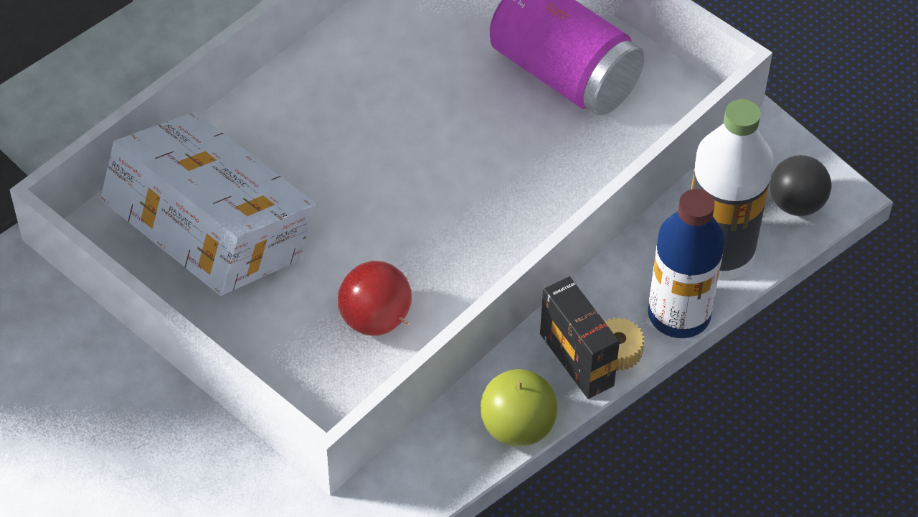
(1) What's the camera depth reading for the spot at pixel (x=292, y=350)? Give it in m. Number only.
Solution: 1.92
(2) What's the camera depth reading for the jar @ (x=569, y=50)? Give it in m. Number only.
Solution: 2.04
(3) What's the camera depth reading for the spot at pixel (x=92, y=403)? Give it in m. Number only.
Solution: 1.89
